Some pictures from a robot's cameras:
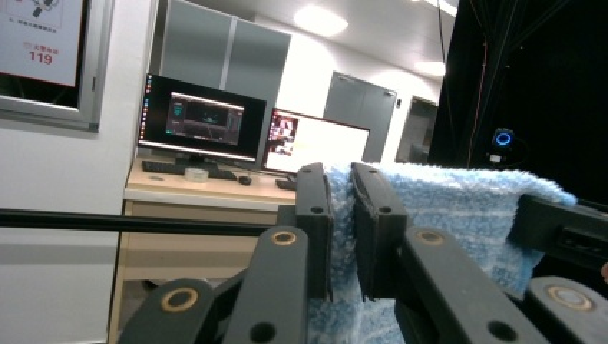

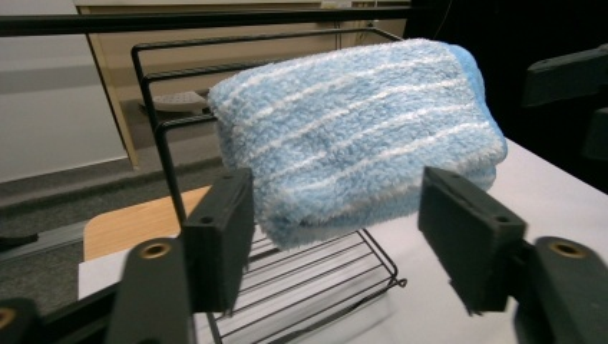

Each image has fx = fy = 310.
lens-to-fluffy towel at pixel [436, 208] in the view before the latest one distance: 0.5 feet
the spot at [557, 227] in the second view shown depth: 1.6 feet
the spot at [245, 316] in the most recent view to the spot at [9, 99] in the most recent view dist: 4.0 feet
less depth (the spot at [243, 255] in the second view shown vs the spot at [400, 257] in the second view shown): the spot at [243, 255] in the second view shown
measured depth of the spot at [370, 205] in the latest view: 0.5 feet
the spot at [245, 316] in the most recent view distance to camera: 1.1 feet
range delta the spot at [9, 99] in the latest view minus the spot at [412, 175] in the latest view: 2.9 feet
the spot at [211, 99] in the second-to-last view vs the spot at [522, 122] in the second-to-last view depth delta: 0.9 feet
